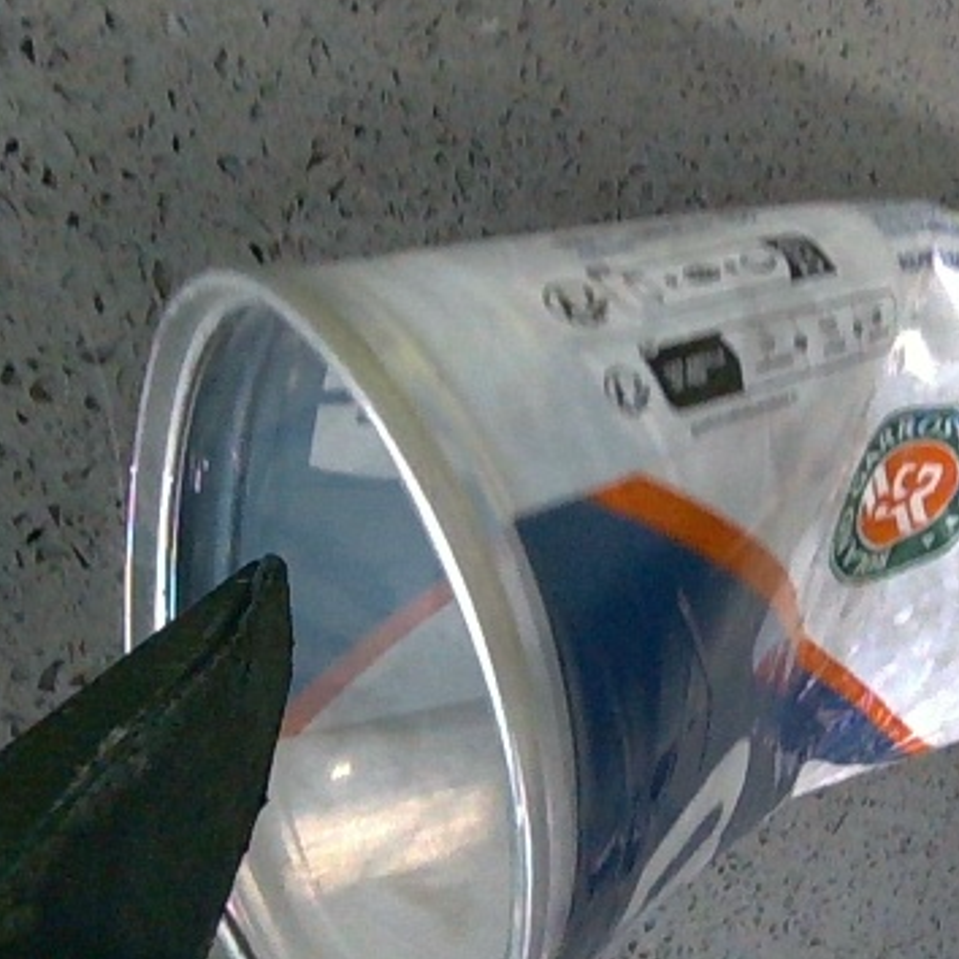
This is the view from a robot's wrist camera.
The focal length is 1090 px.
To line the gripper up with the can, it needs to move 0.4 cm left.
